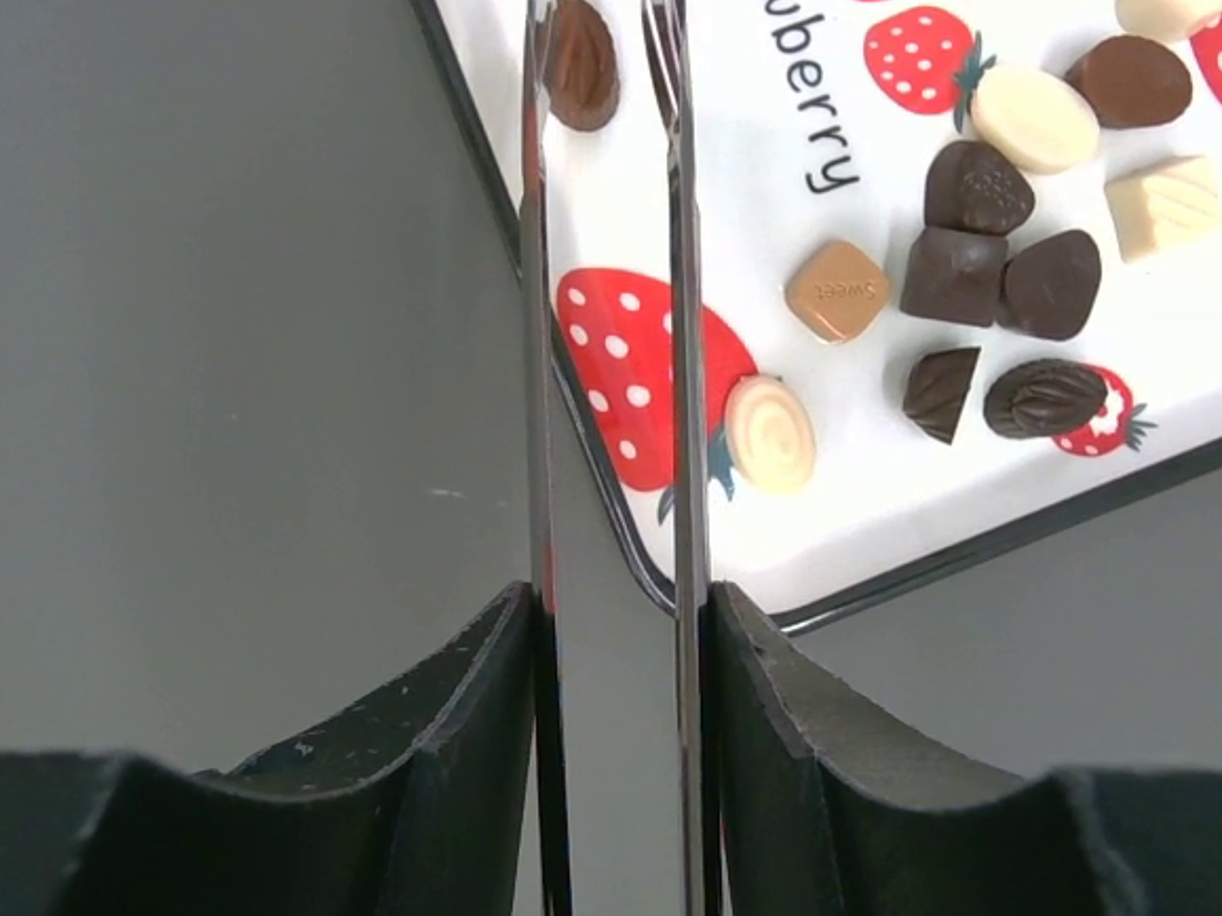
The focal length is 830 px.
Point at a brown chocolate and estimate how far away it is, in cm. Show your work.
Location: (1134, 79)
Endpoints: (1102, 43), (1165, 122)
Span in pixels = √((1165 − 1102)² + (122 − 43)²) = 101 px
Real span ≈ 3.0 cm
Distance = focal length × real span ÷ span in pixels = 830 × 3.0 ÷ 101 = 24.7 cm
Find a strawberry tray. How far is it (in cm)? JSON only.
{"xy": [819, 142], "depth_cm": 25.4}
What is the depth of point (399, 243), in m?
0.25
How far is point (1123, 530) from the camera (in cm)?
27.7
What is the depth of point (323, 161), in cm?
24.3
